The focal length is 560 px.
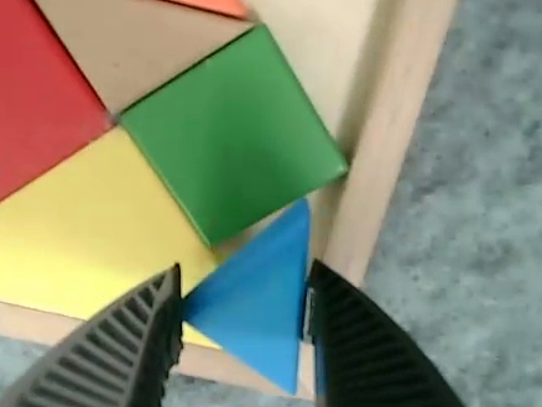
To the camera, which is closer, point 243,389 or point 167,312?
point 167,312

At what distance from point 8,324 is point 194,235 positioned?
0.054 meters

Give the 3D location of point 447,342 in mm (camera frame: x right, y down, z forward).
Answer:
(46, 36, 149)

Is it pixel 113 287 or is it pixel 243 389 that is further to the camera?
pixel 243 389

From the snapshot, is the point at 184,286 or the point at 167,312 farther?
the point at 184,286

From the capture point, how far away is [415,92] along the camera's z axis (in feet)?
0.375

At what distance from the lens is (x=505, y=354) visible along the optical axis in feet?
0.492

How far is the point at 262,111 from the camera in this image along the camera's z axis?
115mm

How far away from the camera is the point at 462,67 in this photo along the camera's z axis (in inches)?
4.77

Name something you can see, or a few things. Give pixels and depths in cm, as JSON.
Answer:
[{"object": "green square", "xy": [229, 136], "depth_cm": 11.7}, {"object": "blue triangle", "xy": [262, 297], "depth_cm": 11.3}, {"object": "tray", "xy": [402, 88], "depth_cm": 11.4}, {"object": "yellow triangle", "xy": [69, 235], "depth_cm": 12.5}, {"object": "tan triangle", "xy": [125, 45], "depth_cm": 11.0}]

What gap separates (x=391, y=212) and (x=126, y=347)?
0.070 meters

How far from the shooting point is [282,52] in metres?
0.119

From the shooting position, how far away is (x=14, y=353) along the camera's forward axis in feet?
0.497

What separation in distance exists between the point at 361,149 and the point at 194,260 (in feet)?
0.148

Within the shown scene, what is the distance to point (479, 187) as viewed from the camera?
0.132 m

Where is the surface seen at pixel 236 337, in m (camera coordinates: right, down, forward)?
(-0.007, 0.028, 0.115)

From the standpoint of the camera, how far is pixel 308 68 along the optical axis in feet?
0.393
